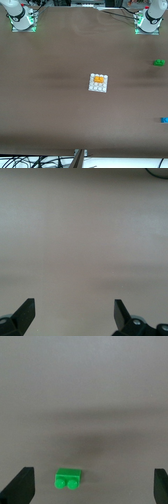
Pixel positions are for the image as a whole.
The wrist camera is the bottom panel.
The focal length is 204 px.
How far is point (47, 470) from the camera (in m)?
0.56
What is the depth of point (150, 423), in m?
0.55
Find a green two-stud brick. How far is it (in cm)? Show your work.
Location: (68, 478)
Edge pixels: (55, 478), (80, 479)
Size in pixels = √((80 − 55)² + (479 − 478)²) = 25 px
True size ≈ 6.4 cm
Distance = focal length × true size / size in pixels = 204 × 6.4 / 25 = 52.2 cm
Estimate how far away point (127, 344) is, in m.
0.52
